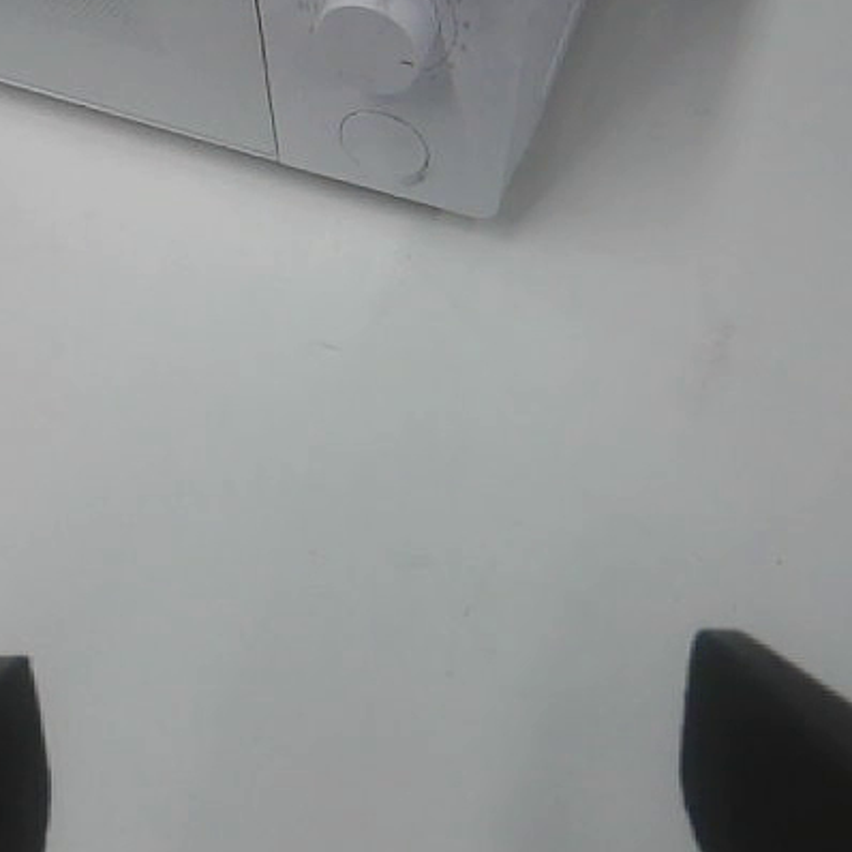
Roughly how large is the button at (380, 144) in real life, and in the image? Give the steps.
Real span ≈ 3.5 cm
Edges: (341, 125), (427, 168)
Apparent span = √((427 - 341)² + (168 - 125)²) = 96 px
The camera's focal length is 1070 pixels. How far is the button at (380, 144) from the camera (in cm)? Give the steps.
Depth = focal length × real span / apparent span = 1070 × 3.5 / 96 = 39.0 cm
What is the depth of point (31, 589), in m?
0.369
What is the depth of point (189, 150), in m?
0.446
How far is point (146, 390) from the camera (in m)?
0.399
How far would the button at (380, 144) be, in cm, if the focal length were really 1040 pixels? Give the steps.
Depth = focal length × real span / apparent span = 1040 × 3.5 / 96 = 37.9 cm
